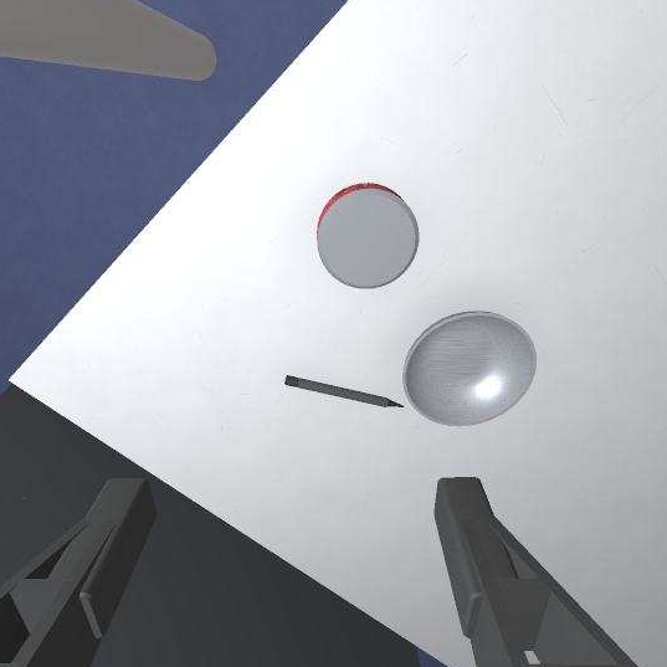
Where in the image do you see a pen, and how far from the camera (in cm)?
(340, 391), 47.6 cm

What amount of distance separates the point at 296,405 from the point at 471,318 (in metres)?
0.202

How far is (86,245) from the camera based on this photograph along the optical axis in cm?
118.1

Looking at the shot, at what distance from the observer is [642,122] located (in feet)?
1.232

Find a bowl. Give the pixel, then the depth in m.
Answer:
(468, 368), 0.474 m

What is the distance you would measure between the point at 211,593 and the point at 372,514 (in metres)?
0.427

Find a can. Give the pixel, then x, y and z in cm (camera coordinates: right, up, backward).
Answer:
[367,236], at (2.7, 7.9, -37.6)

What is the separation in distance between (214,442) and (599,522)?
49.9 centimetres

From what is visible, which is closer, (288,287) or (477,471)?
(288,287)

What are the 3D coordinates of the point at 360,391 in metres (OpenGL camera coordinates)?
(0.029, -0.062, -0.484)

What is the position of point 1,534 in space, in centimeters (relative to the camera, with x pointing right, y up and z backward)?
(-45.1, -27.4, -62.0)

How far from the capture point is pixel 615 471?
1.816 ft

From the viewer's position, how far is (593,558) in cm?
62.7

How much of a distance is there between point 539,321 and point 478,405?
104mm

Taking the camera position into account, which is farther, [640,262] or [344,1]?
[344,1]

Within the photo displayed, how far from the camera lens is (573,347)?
47.2 centimetres

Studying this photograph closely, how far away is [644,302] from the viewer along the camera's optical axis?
0.451 metres

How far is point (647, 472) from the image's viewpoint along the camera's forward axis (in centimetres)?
55.6

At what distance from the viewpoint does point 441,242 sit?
416 millimetres
